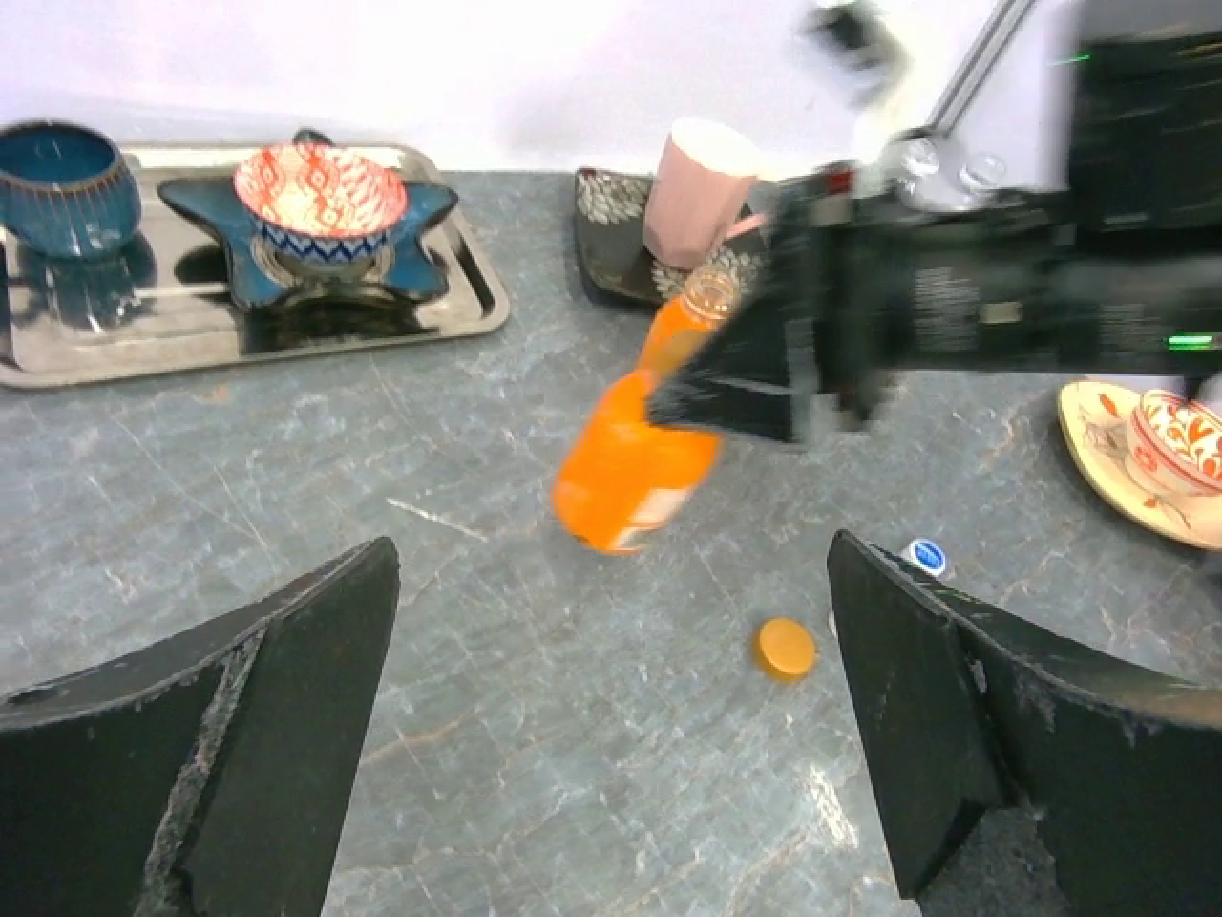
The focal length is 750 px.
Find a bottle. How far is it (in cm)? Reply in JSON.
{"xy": [631, 472], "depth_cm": 35.0}
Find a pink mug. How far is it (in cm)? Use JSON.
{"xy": [711, 167], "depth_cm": 61.2}
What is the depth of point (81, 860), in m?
0.06
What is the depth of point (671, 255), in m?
0.69
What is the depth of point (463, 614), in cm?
43.9
